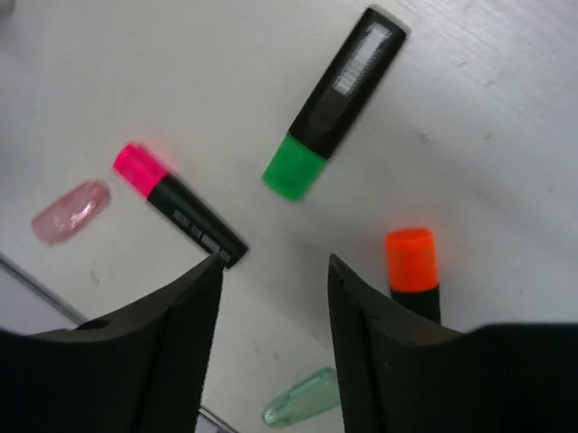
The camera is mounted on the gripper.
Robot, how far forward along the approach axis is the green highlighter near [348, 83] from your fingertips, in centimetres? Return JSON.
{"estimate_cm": 8.1}
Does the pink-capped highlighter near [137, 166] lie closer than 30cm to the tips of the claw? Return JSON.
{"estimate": true}
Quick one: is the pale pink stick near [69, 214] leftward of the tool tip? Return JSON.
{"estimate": true}
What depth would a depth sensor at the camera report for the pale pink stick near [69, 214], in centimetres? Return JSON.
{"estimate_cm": 26.9}
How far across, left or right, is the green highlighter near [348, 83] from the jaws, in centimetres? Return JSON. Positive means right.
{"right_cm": 3.5}
